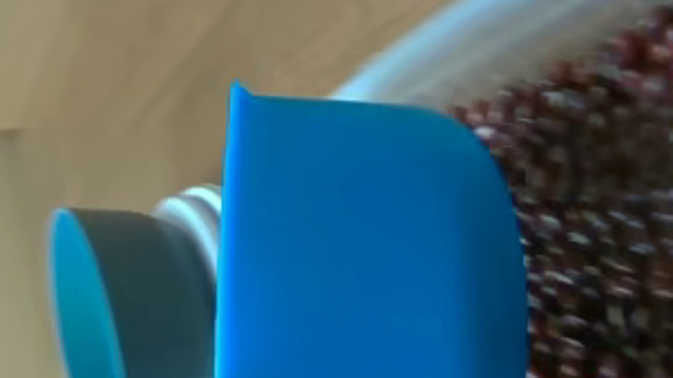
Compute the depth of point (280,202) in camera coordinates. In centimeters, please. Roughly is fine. 11
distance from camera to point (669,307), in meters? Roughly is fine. 0.18
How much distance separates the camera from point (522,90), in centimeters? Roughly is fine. 19
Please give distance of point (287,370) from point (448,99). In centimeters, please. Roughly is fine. 11
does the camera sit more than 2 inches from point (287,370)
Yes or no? Yes
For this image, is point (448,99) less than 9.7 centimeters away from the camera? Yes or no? No
